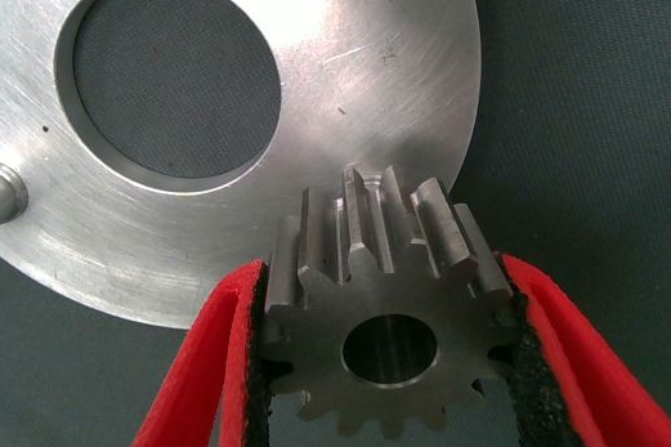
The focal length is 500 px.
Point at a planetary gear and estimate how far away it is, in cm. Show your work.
Position in the image: (389, 332)
Edge pixels: (267, 292), (509, 312)
Apparent span = √((509 - 267)² + (312 - 292)²) = 243 px
Real span ≈ 3.9 cm
Depth = focal length · real span / apparent span = 500 · 3.9 / 243 = 8.0 cm
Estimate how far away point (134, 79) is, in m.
0.11
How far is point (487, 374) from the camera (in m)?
0.08
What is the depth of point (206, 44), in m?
0.11
